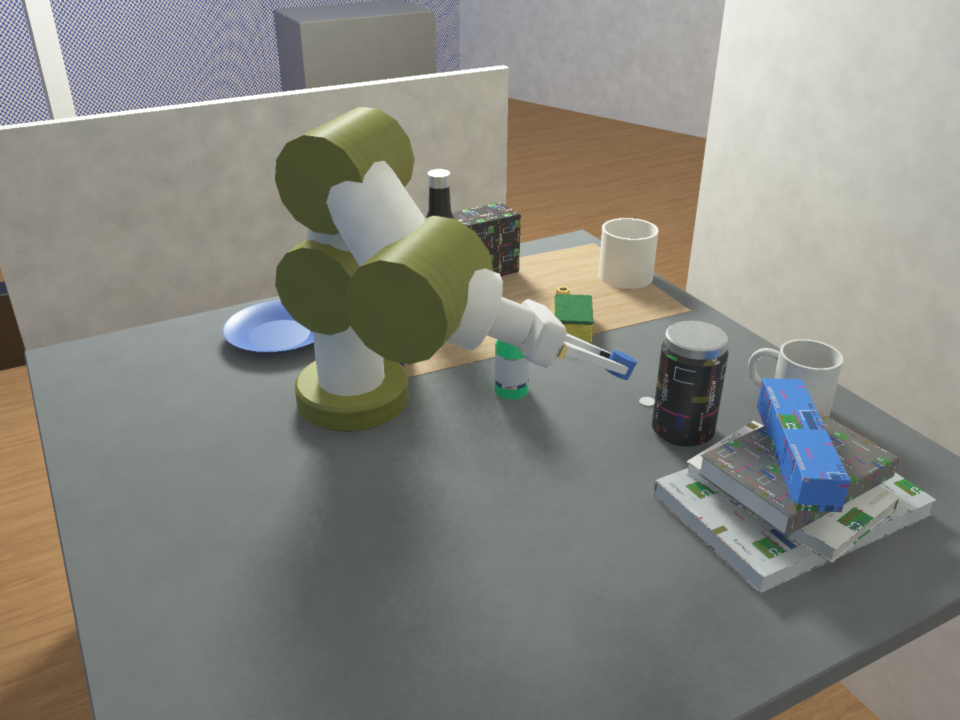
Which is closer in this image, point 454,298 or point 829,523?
point 454,298

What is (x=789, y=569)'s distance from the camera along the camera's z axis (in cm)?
86.4

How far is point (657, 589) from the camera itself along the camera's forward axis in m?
0.860

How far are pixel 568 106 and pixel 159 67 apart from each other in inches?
94.41

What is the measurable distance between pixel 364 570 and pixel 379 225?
346 mm

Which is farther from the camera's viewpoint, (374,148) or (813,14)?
(813,14)

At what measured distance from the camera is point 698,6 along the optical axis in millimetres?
4609

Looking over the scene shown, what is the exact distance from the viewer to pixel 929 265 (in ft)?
4.404

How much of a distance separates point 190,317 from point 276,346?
0.178m

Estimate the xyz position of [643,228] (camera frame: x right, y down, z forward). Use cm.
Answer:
(27.1, -21.8, 145.5)

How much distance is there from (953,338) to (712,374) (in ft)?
1.852

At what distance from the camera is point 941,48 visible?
4.074ft

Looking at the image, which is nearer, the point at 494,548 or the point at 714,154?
the point at 494,548

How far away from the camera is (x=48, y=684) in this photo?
1.733 m

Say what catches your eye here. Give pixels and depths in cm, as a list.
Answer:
- sponge (575, 314): 127.4 cm
- jar (690, 383): 100.9 cm

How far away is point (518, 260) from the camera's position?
1.468 metres

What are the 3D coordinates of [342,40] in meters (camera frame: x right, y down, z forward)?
(-0.485, -1.127, 3.099)

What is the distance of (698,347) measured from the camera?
3.257 ft
